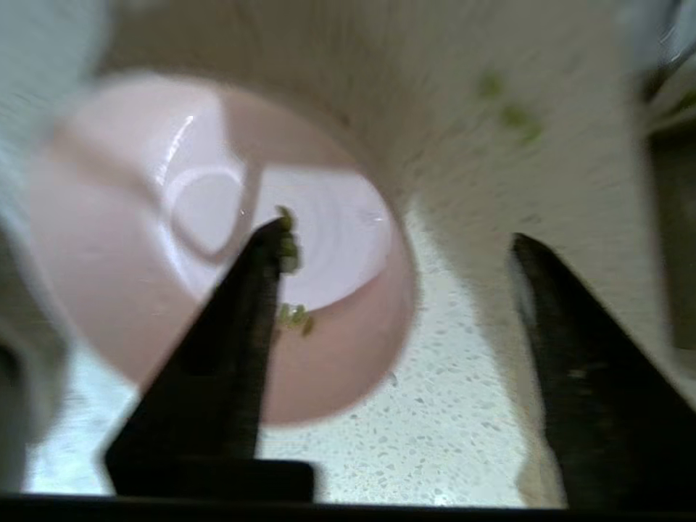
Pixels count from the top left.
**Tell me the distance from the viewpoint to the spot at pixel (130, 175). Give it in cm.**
18.2 centimeters

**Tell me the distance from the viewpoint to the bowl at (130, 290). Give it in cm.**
19.7 centimeters

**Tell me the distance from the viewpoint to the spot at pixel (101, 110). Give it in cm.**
16.2 centimeters

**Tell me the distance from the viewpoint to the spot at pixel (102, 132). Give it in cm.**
16.8 centimeters

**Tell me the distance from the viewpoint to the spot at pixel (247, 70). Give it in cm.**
16.2 centimeters

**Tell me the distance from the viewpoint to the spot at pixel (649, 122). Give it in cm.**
16.3 centimeters

